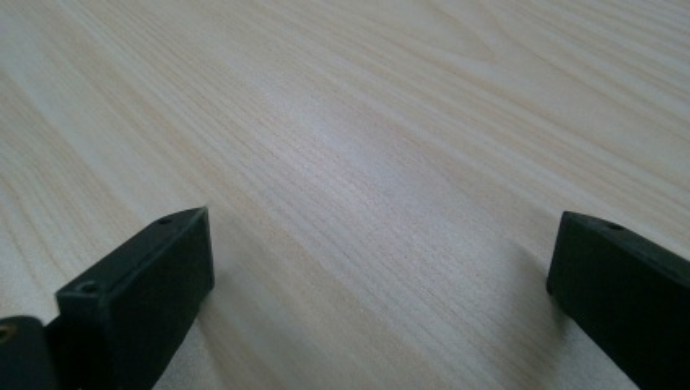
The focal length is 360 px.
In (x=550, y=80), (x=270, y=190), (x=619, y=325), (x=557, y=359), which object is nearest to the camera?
(x=619, y=325)

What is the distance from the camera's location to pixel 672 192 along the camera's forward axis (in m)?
0.111

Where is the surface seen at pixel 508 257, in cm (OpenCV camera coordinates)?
(4.7, 1.8, 10.2)

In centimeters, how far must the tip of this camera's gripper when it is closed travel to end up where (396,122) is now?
3.5

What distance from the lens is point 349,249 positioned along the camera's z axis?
0.103 metres

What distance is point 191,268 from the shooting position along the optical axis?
2.96 inches

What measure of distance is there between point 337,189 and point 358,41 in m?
0.068

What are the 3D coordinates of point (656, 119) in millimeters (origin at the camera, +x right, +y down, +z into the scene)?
(110, -27, 124)

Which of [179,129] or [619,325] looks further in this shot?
[179,129]

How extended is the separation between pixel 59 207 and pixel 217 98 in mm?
61

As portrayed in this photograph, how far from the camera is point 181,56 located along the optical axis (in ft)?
0.458

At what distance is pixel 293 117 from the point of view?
4.92 inches

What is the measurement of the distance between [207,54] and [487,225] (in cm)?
12.2

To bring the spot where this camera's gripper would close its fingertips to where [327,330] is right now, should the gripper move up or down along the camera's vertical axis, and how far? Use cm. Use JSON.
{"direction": "down", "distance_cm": 2.9}

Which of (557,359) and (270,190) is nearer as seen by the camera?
(557,359)

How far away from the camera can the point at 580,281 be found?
74 mm

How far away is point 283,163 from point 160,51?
7.6 cm

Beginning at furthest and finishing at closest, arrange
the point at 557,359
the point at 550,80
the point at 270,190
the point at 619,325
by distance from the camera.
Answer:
the point at 550,80 → the point at 270,190 → the point at 557,359 → the point at 619,325

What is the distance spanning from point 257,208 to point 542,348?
87 millimetres

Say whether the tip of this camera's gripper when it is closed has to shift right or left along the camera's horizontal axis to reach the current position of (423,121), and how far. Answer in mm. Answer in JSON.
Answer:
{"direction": "right", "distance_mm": 19}

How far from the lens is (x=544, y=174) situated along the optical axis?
11.4 cm

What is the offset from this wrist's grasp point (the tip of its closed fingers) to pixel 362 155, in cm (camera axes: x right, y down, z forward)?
(-0.3, -2.0, 0.5)

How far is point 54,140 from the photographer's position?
12.1cm

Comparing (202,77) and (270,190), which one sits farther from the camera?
(202,77)

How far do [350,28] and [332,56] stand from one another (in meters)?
0.018

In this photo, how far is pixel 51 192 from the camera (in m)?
0.112

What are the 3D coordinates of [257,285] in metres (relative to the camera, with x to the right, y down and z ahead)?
(-0.024, 0.025, 0.098)
